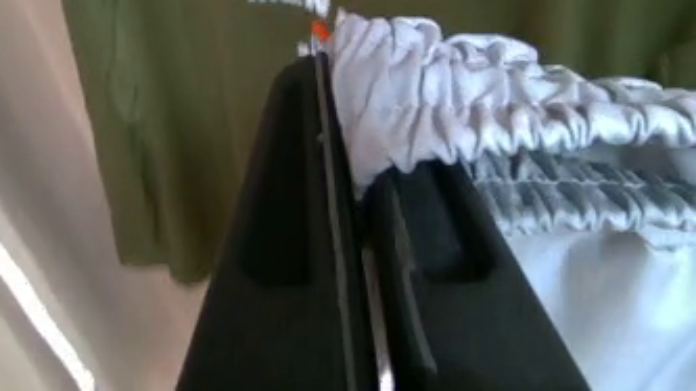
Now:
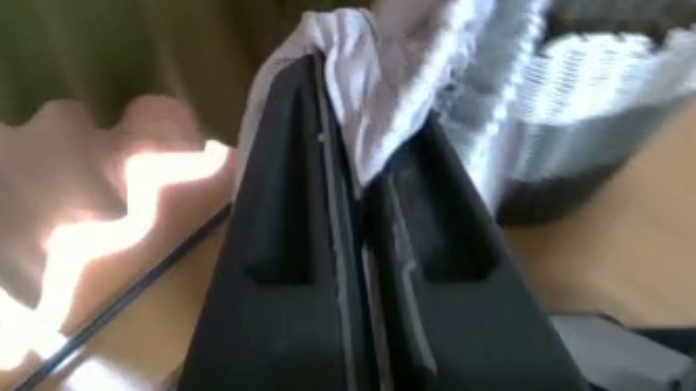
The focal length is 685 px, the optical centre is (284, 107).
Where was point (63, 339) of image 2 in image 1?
out of view
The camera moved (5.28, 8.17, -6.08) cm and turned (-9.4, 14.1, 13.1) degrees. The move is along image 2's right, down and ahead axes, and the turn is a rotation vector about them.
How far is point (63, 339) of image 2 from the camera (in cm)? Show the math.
Match in image 1: out of view, so can't triangulate
Depth ≈ 100.1 cm
